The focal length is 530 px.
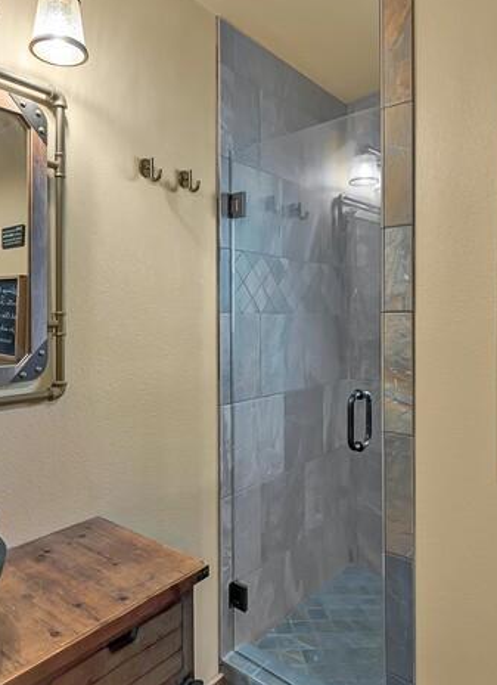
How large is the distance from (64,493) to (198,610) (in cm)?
79

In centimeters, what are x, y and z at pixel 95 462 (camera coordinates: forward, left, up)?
(154, 46, -36)

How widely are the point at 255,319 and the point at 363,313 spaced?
0.61 metres

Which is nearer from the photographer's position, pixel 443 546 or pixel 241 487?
pixel 443 546

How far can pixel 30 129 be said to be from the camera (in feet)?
4.48

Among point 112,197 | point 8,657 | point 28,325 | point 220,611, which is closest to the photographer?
point 8,657

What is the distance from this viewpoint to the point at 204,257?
1.97 metres

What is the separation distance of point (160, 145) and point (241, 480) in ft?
4.24

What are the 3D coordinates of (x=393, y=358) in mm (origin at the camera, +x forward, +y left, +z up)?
(1590, -422, -49)

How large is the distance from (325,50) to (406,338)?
4.82ft

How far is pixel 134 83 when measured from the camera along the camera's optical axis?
1.69 m

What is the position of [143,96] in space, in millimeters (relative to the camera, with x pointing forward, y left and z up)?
(1723, 343, 789)

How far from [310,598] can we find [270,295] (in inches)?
56.5

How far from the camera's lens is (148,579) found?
1.14m

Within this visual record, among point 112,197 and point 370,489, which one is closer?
point 112,197

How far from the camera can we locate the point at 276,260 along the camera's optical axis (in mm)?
2328

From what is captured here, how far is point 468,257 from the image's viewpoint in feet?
4.82

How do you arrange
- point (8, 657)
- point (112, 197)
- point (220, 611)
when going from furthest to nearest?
point (220, 611) → point (112, 197) → point (8, 657)

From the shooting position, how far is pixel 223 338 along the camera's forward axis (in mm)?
2044

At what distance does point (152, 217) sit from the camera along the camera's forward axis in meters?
1.75

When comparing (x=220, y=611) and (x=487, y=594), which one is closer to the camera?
(x=487, y=594)

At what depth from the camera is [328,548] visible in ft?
8.52

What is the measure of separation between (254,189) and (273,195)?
0.13m
